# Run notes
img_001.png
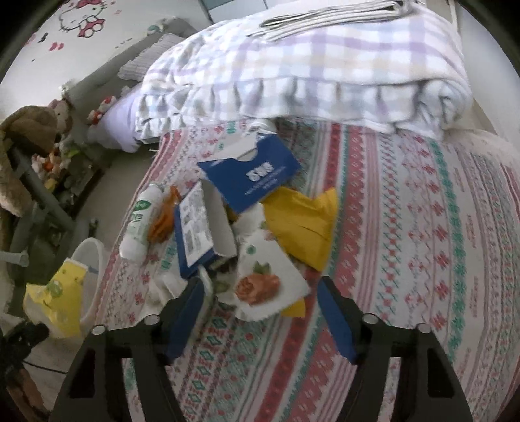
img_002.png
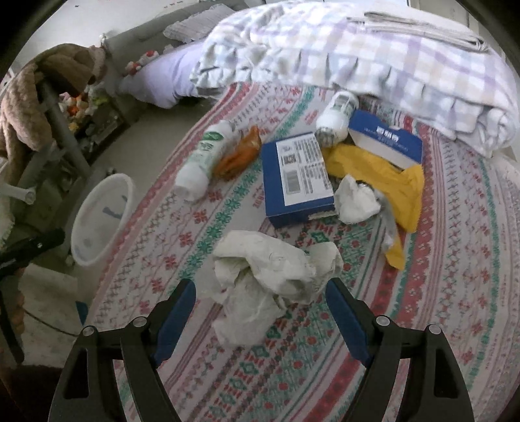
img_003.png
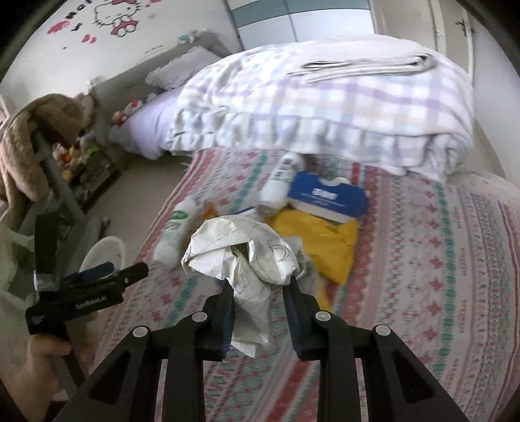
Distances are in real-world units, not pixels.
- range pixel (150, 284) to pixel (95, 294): 12.7 cm.
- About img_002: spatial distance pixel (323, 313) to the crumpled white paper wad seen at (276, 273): 5.8 cm.
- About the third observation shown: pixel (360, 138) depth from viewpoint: 21.8 cm.
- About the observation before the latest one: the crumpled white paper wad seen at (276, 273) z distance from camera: 11.0 cm.
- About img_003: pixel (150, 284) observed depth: 24.8 cm.
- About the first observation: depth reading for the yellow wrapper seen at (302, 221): 17.1 cm.
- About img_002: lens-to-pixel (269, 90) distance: 28.4 cm.
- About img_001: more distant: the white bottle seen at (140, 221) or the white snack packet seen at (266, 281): The white bottle.
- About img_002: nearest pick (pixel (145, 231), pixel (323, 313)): Pixel (323, 313).
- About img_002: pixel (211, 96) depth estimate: 46.6 cm.
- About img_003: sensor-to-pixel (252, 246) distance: 10.1 cm.
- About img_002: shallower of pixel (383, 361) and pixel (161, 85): Pixel (383, 361).
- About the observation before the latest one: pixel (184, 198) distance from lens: 19.9 cm.
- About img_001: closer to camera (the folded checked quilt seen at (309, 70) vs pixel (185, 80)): The folded checked quilt seen at (309, 70).
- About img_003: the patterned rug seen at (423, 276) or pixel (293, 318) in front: Pixel (293, 318).
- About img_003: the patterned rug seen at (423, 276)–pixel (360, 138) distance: 18.4 cm.
